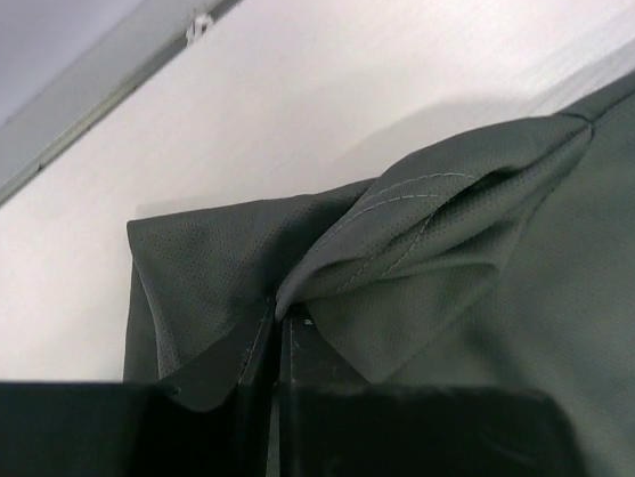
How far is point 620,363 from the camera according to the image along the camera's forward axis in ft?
0.44

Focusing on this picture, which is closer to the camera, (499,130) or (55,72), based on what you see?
(499,130)

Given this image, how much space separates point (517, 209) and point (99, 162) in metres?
0.14

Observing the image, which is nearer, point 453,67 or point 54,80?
point 453,67

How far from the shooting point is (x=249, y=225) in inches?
5.64

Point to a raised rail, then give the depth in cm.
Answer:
(82, 85), 17.6 cm

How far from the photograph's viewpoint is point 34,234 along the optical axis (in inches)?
6.35

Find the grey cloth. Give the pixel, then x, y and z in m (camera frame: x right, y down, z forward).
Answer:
(390, 250), at (0.021, 0.004, 0.131)

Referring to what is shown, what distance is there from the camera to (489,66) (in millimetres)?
149

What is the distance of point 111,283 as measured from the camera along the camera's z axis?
0.16 metres

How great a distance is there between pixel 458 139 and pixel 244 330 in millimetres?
82

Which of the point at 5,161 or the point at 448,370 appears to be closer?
the point at 448,370

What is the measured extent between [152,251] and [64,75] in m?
0.09

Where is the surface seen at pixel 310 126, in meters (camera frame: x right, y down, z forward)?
(-0.002, -0.038, 0.153)

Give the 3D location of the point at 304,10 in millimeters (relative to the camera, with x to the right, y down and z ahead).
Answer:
(-4, -78, 155)

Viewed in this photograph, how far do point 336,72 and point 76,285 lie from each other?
0.12 meters

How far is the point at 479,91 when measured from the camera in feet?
0.49

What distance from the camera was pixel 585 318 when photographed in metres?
0.14

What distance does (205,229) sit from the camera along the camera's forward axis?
0.14 m
